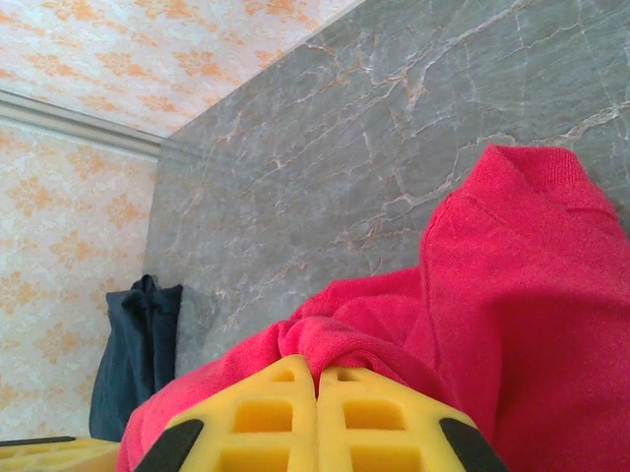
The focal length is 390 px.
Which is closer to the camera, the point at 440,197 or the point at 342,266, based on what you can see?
the point at 440,197

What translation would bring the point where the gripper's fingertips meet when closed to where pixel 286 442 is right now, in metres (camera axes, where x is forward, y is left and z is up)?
(-0.035, 0.005, 0.003)

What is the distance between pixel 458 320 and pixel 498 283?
0.68 inches

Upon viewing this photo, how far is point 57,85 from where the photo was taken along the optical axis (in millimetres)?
494

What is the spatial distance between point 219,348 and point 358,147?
230 mm

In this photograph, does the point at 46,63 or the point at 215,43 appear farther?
the point at 46,63

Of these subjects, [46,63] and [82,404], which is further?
[82,404]

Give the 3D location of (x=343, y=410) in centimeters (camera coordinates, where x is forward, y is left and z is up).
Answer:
(6.7, -0.4, -3.1)

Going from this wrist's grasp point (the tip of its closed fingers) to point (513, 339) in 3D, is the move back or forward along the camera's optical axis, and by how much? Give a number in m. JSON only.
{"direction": "forward", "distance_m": 0.028}

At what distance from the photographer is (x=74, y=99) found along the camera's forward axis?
534mm

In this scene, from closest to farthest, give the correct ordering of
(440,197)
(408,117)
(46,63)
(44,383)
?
(440,197) < (408,117) < (46,63) < (44,383)

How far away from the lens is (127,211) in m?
0.64

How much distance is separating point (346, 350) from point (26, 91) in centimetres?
64.3

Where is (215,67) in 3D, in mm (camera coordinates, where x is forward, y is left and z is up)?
(414, 112, 179)

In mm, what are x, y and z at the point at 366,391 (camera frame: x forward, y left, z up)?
(72, -9, -30)

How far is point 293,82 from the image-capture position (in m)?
0.32

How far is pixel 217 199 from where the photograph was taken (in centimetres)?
40.8

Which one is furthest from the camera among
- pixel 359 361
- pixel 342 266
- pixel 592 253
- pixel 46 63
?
pixel 46 63

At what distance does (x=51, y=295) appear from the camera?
0.57 m

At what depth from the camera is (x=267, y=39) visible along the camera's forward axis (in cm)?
35.3

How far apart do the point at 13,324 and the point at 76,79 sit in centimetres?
35.3

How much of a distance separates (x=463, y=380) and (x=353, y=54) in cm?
22.1

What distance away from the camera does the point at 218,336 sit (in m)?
0.36

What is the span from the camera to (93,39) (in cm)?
38.9

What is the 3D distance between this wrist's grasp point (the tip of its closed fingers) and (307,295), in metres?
0.17

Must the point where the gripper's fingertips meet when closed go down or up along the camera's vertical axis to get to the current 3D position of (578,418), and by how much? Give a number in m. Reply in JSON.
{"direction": "down", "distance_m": 0.021}

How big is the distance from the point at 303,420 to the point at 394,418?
18mm
